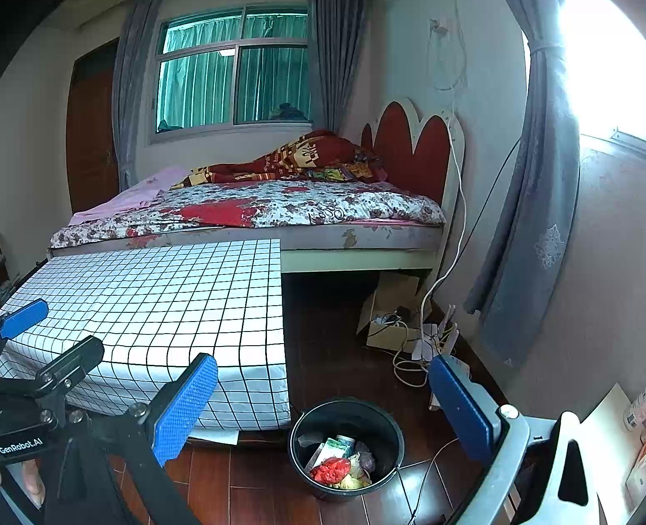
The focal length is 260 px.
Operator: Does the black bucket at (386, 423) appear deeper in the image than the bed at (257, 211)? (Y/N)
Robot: N.
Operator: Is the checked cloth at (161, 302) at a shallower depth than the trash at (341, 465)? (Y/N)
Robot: N.
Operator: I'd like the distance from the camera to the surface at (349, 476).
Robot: 17.1 inches.
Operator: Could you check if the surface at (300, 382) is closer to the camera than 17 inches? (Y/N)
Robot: N.
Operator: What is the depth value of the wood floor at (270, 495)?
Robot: 17.9 inches.
